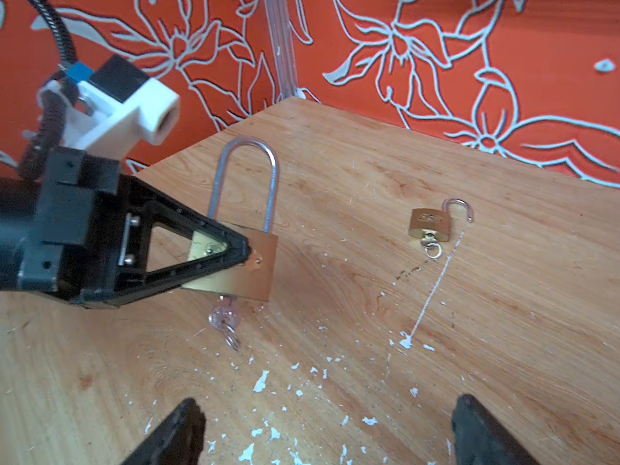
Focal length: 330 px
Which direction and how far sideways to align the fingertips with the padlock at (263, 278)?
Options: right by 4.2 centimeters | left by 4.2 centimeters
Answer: left by 4.2 centimeters
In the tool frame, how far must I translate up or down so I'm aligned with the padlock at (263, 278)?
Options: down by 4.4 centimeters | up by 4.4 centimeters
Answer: down by 4.4 centimeters
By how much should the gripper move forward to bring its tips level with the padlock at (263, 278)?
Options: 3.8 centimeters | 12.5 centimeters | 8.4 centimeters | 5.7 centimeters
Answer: 12.5 centimeters
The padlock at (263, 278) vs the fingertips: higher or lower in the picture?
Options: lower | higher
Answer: higher
